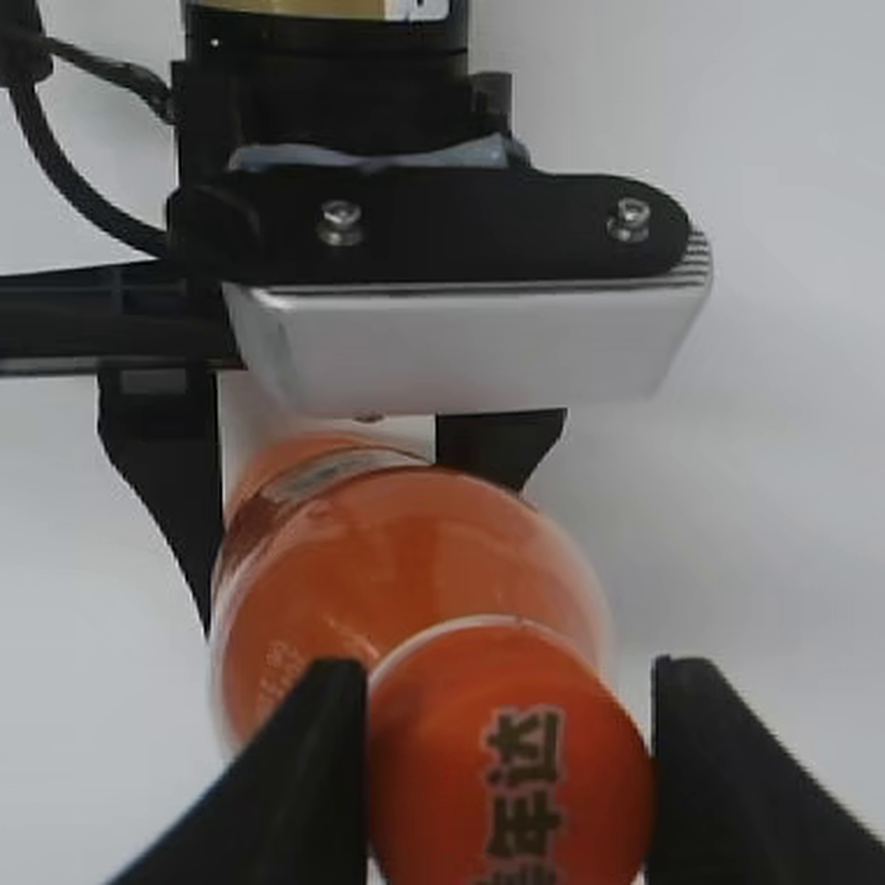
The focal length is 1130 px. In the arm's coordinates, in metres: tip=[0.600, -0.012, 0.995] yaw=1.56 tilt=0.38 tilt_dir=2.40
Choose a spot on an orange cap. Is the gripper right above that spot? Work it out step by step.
Orange cap: at (515, 791)
Going straight down, the gripper lands at: (512, 752)
Offset right in the image ≈ -0.004 m
Offset up in the image ≈ 0.002 m
Image right, in the arm's axes = (cos(yaw), sin(yaw)) = (cos(1.56), sin(1.56)) = (0.011, 1.000)
Image up, in the arm's axes = (-sin(yaw), cos(yaw)) = (-1.000, 0.011)
Move = offset right × image right + offset up × image up = -0.004 × (0.011, 1.000) + 0.002 × (-1.000, 0.011) = (-0.002, -0.004) m
New position = tip + move = (0.600, -0.012) + (-0.002, -0.004) = (0.598, -0.016) m
Distance to move = √((-0.002)² + (-0.004)²) = 0.004 m
Lined up (within 0.02 m)? 0.004 < 0.02, so yes
